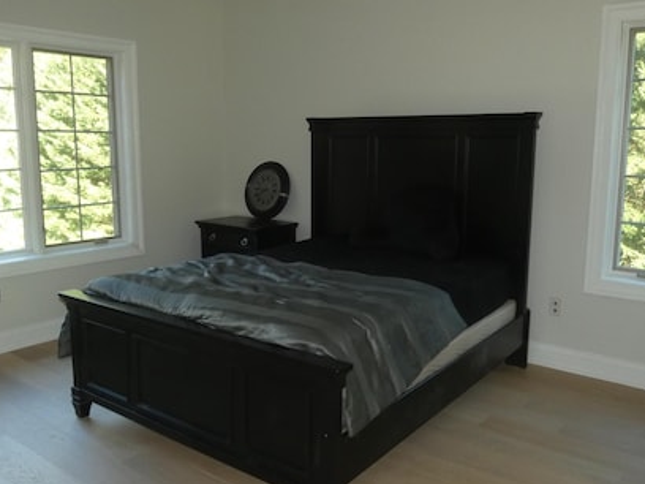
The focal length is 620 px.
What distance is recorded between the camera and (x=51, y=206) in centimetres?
438

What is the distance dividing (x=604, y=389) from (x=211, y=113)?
3684 millimetres

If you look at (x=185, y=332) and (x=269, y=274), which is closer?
(x=185, y=332)

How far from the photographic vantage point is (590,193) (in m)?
3.73

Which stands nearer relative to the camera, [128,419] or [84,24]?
[128,419]

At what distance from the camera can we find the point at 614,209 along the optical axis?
3.75 metres

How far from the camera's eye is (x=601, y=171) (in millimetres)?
3681

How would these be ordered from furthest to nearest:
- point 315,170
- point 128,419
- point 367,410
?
point 315,170 > point 128,419 > point 367,410

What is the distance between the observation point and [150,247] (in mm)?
4999

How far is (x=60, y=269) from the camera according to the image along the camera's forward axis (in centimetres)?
441

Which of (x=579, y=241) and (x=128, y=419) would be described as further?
(x=579, y=241)

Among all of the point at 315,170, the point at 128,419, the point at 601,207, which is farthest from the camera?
the point at 315,170

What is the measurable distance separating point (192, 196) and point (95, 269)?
107 centimetres

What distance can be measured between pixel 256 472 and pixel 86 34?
11.0ft

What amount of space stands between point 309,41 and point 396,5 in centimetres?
80

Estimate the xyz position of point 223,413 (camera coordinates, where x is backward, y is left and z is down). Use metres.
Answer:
(-2.55, 0.41, 0.71)

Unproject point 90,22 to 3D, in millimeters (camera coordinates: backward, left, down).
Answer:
(-4353, 1644, -1552)

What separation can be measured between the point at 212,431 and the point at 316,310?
672 mm

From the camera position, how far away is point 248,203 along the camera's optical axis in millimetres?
5219

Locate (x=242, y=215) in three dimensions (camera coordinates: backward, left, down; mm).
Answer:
(-5459, 707, -229)

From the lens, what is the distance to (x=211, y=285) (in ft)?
9.78

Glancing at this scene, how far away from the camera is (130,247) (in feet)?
16.0

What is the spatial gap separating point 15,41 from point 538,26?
3.32 metres
